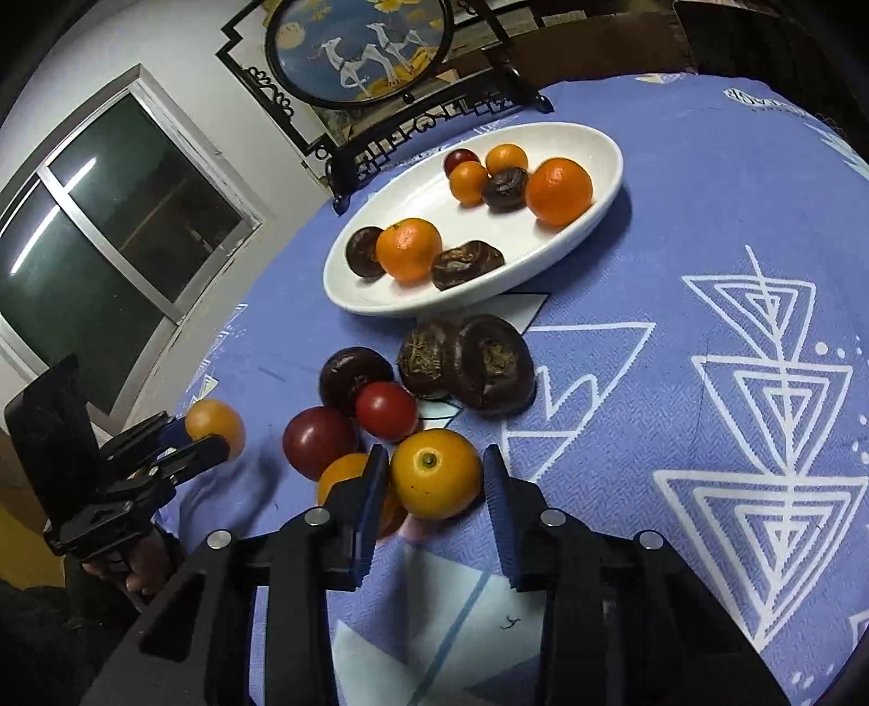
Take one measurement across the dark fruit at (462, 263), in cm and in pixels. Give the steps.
True span: about 4.1 cm
Edge pixels: (431, 275), (498, 250)
Span in the image = sqrt((498 - 431)^2 + (275 - 250)^2) = 72 px
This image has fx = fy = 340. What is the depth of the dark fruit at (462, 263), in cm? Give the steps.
Distance = focal length * true span / span in the image = 340 * 4.1 / 72 = 19.4 cm
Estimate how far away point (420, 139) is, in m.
0.475
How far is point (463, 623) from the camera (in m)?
0.098
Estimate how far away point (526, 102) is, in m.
0.410
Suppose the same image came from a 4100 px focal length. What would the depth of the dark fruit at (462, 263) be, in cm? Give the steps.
Distance = focal length * true span / span in the image = 4100 * 4.1 / 72 = 233.5 cm
